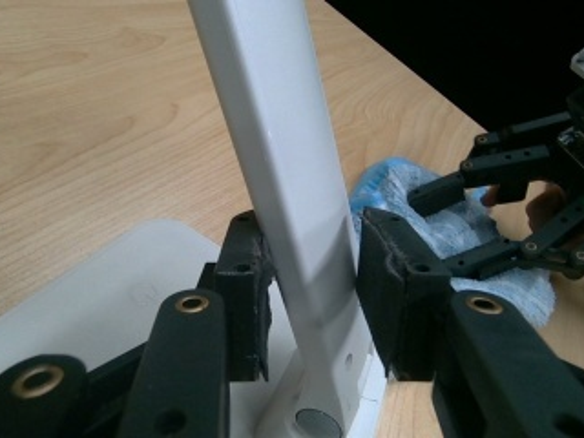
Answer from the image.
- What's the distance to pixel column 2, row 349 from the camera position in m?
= 0.129
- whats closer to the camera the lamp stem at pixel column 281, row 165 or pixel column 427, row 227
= lamp stem at pixel column 281, row 165
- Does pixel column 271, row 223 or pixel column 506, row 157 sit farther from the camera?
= pixel column 506, row 157
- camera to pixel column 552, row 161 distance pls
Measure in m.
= 0.238
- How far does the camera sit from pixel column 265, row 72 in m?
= 0.077
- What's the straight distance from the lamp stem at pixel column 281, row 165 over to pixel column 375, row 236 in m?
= 0.030
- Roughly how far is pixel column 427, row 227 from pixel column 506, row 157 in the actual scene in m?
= 0.063
